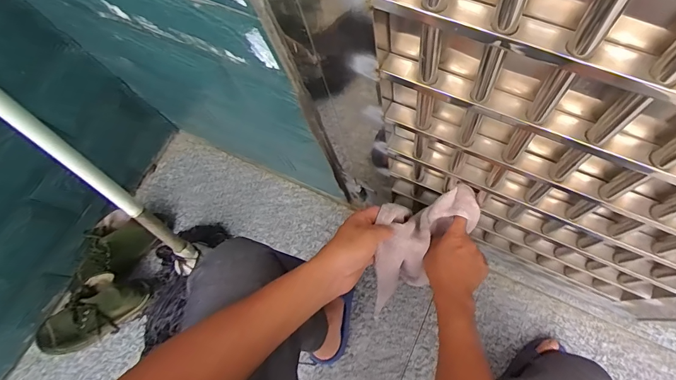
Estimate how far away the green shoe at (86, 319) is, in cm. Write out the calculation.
Edges: (45, 353), (137, 279)
Physical span parallel to the image plane: about 26.2 cm
Span in pixels = sqrt((137 - 45)^2 + (353 - 279)^2) = 118 px
Focal length: about 390 px
Depth = focal length * physical span / span in pixels = 390 * 26.2 / 118 = 86.6 cm
